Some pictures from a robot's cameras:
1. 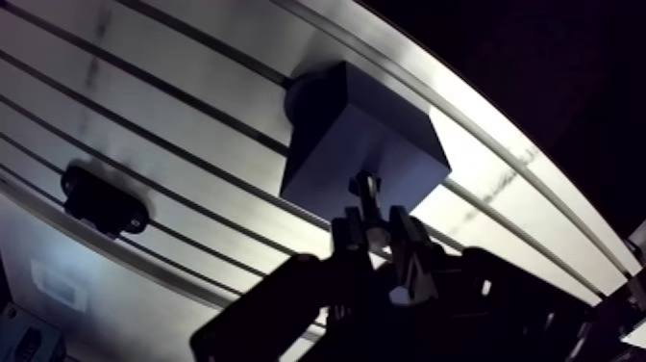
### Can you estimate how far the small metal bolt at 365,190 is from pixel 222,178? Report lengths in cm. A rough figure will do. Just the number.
16

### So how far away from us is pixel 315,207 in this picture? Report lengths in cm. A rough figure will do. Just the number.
22

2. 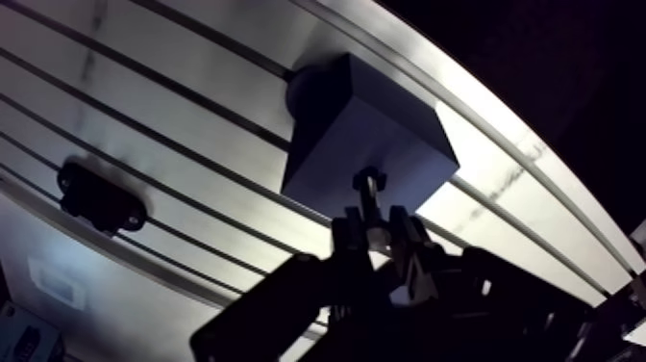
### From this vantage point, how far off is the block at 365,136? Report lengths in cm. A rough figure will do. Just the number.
18

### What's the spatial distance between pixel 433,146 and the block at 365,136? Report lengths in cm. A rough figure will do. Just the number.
4

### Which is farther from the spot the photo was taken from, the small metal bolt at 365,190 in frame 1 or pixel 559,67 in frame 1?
pixel 559,67 in frame 1

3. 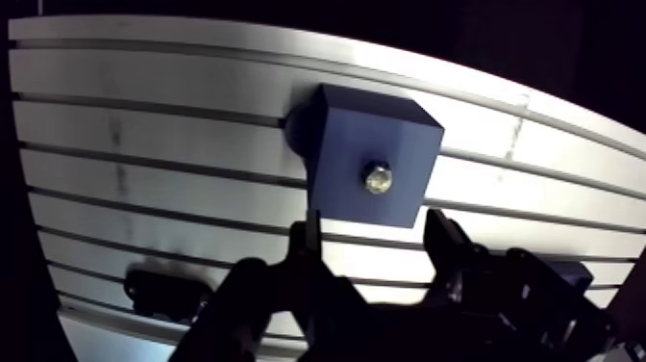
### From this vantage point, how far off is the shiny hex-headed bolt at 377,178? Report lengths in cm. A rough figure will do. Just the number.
22

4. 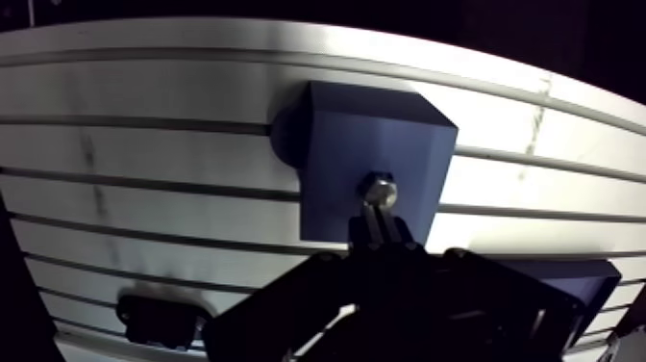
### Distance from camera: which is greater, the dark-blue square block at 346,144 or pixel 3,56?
pixel 3,56

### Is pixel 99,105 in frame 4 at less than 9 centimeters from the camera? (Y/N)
N.

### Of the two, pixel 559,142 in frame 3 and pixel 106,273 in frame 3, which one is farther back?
pixel 106,273 in frame 3

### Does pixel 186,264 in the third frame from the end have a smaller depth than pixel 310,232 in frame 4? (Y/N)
N.

